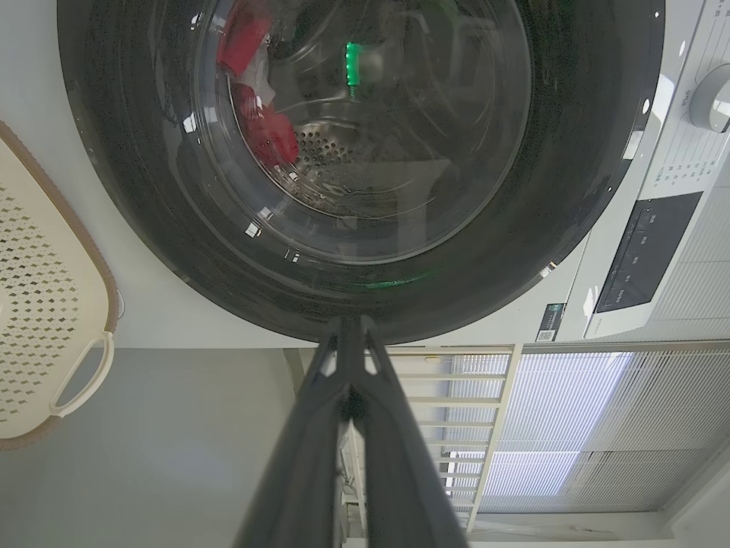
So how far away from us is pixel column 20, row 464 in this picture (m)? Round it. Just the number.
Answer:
0.45
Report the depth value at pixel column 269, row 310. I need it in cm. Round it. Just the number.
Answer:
44
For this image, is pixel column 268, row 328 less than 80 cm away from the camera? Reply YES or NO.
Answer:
YES.
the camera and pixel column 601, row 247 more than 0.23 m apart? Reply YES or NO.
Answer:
YES.
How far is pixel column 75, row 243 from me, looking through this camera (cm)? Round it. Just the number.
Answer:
42
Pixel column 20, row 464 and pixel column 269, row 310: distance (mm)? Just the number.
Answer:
409
